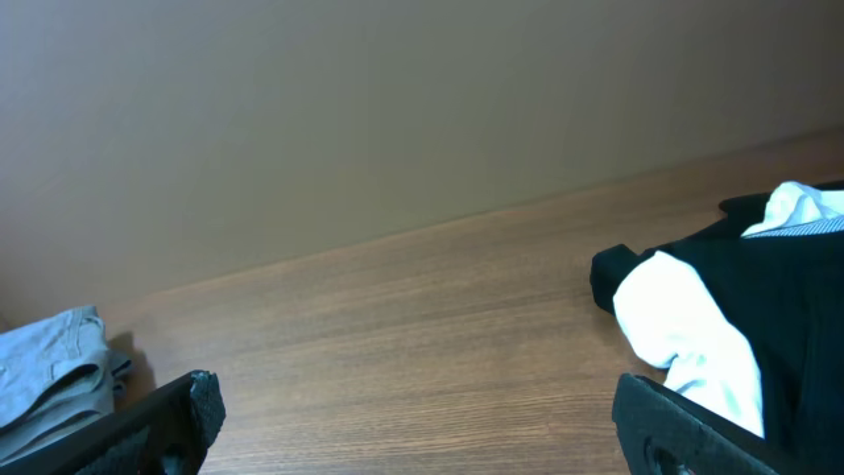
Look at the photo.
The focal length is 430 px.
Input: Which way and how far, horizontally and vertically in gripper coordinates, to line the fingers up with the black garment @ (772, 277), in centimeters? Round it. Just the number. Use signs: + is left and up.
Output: (-27, -9)
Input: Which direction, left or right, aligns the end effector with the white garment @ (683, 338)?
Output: right
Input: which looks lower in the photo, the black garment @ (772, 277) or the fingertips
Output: The fingertips.
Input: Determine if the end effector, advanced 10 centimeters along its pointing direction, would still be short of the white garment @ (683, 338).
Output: Yep.
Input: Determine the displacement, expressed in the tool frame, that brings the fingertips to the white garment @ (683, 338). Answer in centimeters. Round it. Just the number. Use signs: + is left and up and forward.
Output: (-18, -11, 16)
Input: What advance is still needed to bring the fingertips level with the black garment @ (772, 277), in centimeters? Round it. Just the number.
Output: 21
